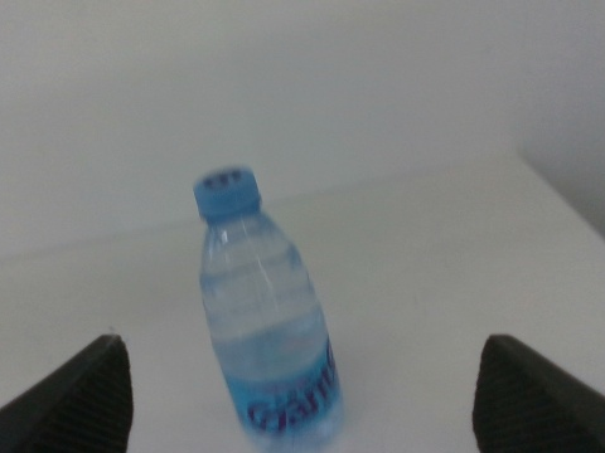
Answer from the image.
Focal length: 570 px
Prompt: Estimate the camera's range to the spot at pixel <324, 307>. Roughly is fine. Don't use digits.
Response: forty-five centimetres

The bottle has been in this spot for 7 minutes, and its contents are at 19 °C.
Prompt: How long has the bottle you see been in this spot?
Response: It has been there for 7 minutes.

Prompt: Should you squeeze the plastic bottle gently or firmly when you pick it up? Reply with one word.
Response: Gently

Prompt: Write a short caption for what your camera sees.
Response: Water bottle on a pale surface

Prompt: which one is more distant the spot at pixel <173, 152> or the bottle at <266, 321>
Response: the spot at pixel <173, 152>

Prompt: Is distance camera to the spot at pixel <276, 185> smaller than 130 centimetres?
Response: yes

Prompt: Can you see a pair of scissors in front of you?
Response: No, there are no scissors.

